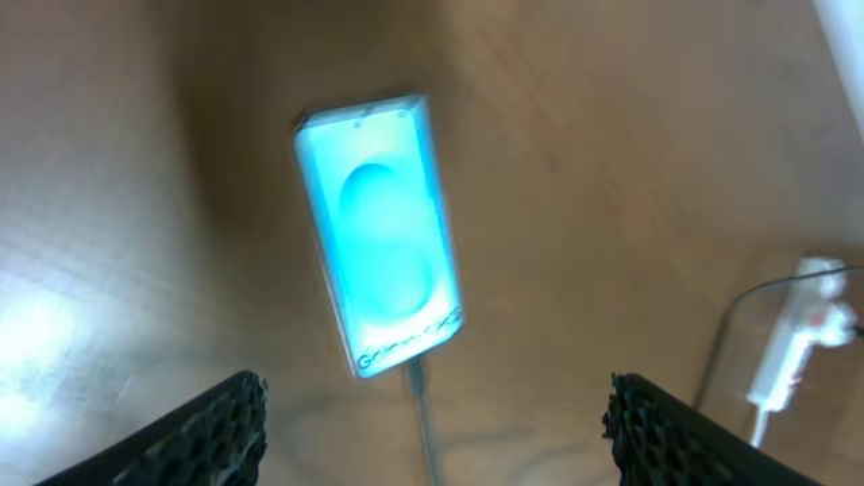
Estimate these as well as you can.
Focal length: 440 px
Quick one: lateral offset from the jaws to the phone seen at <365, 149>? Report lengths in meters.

Left by 0.035 m

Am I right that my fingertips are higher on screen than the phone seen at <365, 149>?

No

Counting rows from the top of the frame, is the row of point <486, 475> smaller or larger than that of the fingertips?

Larger

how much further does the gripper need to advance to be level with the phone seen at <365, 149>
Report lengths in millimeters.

152 mm

